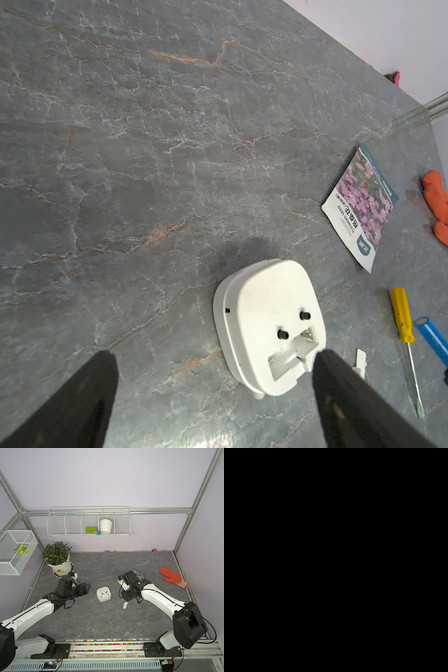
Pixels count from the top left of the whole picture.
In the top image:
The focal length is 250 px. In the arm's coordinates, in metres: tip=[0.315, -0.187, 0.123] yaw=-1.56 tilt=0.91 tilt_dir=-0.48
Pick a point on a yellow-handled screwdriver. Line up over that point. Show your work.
Yellow-handled screwdriver: at (403, 314)
Going straight down, the gripper lands at: (135, 334)
Error right in the picture ≈ 0.359 m
Error up in the picture ≈ 0.007 m
Picture right, in the arm's axes = (cos(yaw), sin(yaw)) = (cos(-1.56), sin(-1.56)) = (0.011, -1.000)
Picture up, in the arm's axes = (-sin(yaw), cos(yaw)) = (1.000, 0.011)
Move = error right · picture right + error up · picture up = 0.359 · (0.011, -1.000) + 0.007 · (1.000, 0.011) = (0.011, -0.359) m
New position = tip + move = (0.315, -0.187) + (0.011, -0.359) = (0.326, -0.546) m
Distance to move = √(0.011² + (-0.359)²) = 0.359 m
Lined up to begin with (within 0.02 m)? 0.359 ≥ 0.02, so no
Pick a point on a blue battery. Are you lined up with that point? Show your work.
Blue battery: at (438, 348)
Going straight down, the gripper lands at: (135, 334)
Error right in the picture ≈ 0.234 m
Error up in the picture ≈ -0.014 m
Picture right, in the arm's axes = (cos(yaw), sin(yaw)) = (cos(-1.56), sin(-1.56)) = (0.011, -1.000)
Picture up, in the arm's axes = (-sin(yaw), cos(yaw)) = (1.000, 0.011)
Move = error right · picture right + error up · picture up = 0.234 · (0.011, -1.000) + (-0.014) · (1.000, 0.011) = (-0.011, -0.234) m
New position = tip + move = (0.315, -0.187) + (-0.011, -0.234) = (0.304, -0.421) m
Distance to move = √((-0.011)² + (-0.234)²) = 0.234 m
Lined up (within 0.02 m)? 0.234 ≥ 0.02, so no
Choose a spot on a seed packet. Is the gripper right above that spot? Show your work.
Seed packet: at (361, 206)
Going straight down, the gripper lands at: (135, 334)
Error right in the picture ≈ 0.303 m
Error up in the picture ≈ 0.145 m
Picture right, in the arm's axes = (cos(yaw), sin(yaw)) = (cos(-1.56), sin(-1.56)) = (0.011, -1.000)
Picture up, in the arm's axes = (-sin(yaw), cos(yaw)) = (1.000, 0.011)
Move = error right · picture right + error up · picture up = 0.303 · (0.011, -1.000) + 0.145 · (1.000, 0.011) = (0.148, -0.301) m
New position = tip + move = (0.315, -0.187) + (0.148, -0.301) = (0.463, -0.488) m
Distance to move = √(0.148² + (-0.301)²) = 0.335 m
Lined up (within 0.02 m)? 0.335 ≥ 0.02, so no
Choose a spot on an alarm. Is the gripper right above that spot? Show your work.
Alarm: at (268, 325)
Going straight down, the gripper lands at: (135, 334)
Error right in the picture ≈ 0.093 m
Error up in the picture ≈ 0.005 m
Picture right, in the arm's axes = (cos(yaw), sin(yaw)) = (cos(-1.56), sin(-1.56)) = (0.011, -1.000)
Picture up, in the arm's axes = (-sin(yaw), cos(yaw)) = (1.000, 0.011)
Move = error right · picture right + error up · picture up = 0.093 · (0.011, -1.000) + 0.005 · (1.000, 0.011) = (0.006, -0.093) m
New position = tip + move = (0.315, -0.187) + (0.006, -0.093) = (0.321, -0.280) m
Distance to move = √(0.006² + (-0.093)²) = 0.093 m
Lined up (within 0.02 m)? 0.093 ≥ 0.02, so no
